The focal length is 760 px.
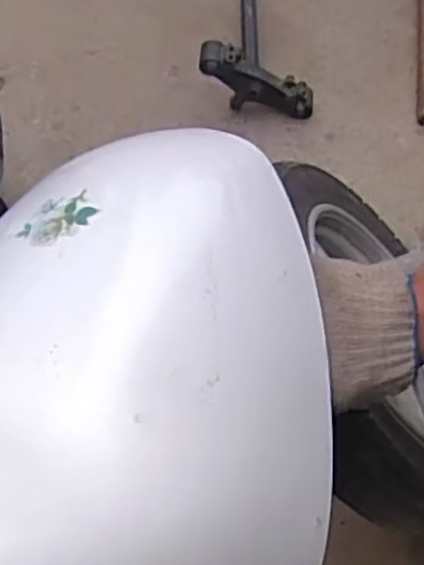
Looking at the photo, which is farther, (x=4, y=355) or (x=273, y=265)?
(x=273, y=265)

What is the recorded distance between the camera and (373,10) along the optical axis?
1.29 meters

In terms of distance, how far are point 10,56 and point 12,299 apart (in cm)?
95.2

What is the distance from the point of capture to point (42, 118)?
1.13 meters

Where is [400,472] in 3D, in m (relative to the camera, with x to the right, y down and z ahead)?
(0.152, 0.153, 0.613)

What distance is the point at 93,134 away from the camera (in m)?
1.17

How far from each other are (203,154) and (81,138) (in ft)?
2.46

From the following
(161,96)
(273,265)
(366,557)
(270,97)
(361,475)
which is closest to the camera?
(273,265)

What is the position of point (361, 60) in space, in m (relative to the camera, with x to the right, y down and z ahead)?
(0.237, -0.353, 1.191)

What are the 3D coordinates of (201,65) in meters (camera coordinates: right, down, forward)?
(-0.014, -0.306, 1.054)

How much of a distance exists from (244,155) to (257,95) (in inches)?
26.96

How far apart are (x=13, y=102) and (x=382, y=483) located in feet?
2.61

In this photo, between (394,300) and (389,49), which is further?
(389,49)

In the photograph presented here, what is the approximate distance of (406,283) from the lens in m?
0.43

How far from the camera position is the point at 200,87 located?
1.18m

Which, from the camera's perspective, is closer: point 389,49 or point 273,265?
point 273,265

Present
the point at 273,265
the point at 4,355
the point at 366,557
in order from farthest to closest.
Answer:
the point at 366,557, the point at 273,265, the point at 4,355

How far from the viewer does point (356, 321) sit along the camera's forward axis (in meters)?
0.41

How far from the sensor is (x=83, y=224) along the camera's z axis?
1.173ft

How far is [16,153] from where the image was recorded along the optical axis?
1089mm

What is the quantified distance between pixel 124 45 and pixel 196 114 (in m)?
0.18

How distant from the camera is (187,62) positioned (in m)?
1.21

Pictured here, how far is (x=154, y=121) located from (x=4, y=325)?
35.92 inches
